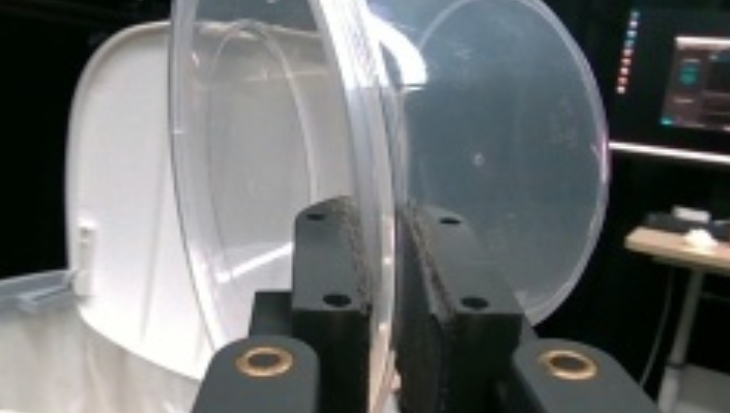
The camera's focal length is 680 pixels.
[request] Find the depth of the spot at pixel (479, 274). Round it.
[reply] 9 centimeters
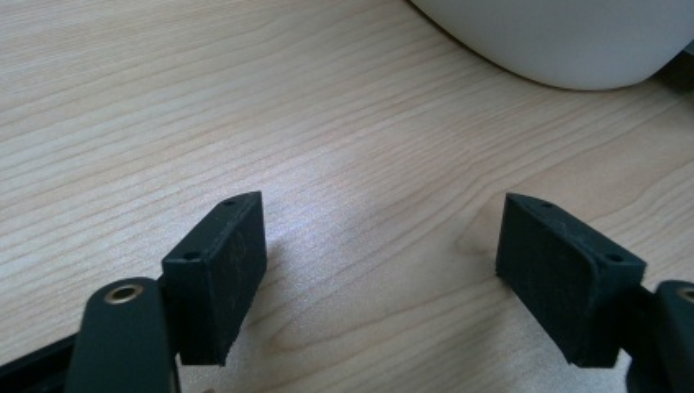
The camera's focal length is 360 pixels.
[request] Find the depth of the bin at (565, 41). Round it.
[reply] 12 centimeters
